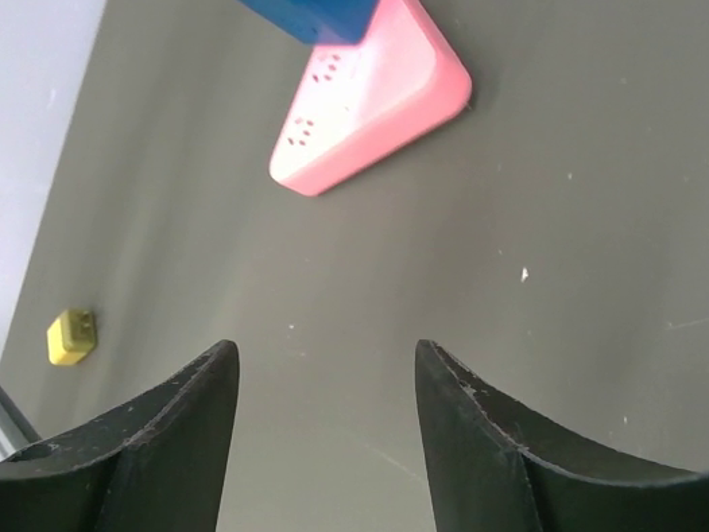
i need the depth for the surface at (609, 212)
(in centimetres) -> 24.4 cm
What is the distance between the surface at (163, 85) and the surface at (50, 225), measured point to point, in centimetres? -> 23.8 cm
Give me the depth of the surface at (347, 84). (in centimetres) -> 30.3 cm
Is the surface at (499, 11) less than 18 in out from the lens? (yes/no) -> Yes
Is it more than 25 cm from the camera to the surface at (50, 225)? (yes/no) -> Yes
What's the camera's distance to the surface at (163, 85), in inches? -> 20.0 in
